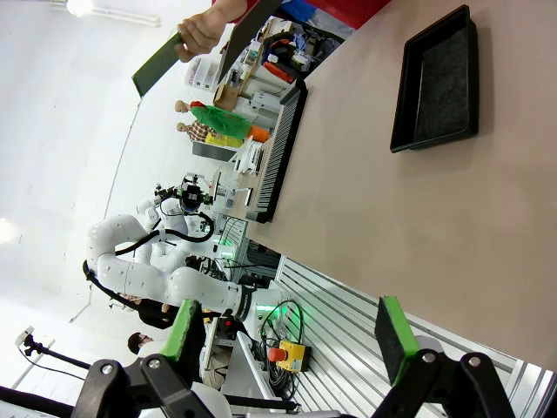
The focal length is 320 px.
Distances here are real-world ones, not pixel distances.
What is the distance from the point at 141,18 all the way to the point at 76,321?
528.5 cm

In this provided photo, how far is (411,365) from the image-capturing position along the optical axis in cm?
8.7

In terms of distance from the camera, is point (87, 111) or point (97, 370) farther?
point (87, 111)

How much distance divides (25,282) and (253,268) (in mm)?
5019

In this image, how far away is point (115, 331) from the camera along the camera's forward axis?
440.7 centimetres

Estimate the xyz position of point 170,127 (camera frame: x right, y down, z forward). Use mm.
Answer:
(-1889, -1522, 4979)

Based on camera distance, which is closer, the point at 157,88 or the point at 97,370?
the point at 97,370

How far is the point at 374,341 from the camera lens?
564 mm

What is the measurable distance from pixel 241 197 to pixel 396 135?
2.162 m

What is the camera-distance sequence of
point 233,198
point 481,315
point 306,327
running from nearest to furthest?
point 481,315 → point 306,327 → point 233,198

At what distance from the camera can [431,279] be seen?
0.997 ft

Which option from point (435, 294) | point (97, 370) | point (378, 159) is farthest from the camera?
point (378, 159)

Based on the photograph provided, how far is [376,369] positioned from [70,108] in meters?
5.812

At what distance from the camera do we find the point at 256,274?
2.198 m

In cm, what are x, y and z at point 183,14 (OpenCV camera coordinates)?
(-173.9, -359.9, 458.0)

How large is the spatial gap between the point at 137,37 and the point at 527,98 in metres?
5.962

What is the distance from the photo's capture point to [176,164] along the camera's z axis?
16.777ft

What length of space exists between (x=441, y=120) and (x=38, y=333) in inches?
192.01

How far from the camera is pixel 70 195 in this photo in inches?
179.69

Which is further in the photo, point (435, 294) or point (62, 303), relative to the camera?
point (62, 303)

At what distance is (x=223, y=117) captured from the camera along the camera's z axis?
13.464ft

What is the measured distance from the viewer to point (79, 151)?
4523mm

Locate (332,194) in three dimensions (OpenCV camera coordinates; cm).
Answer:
(9.9, -4.3, 60.4)
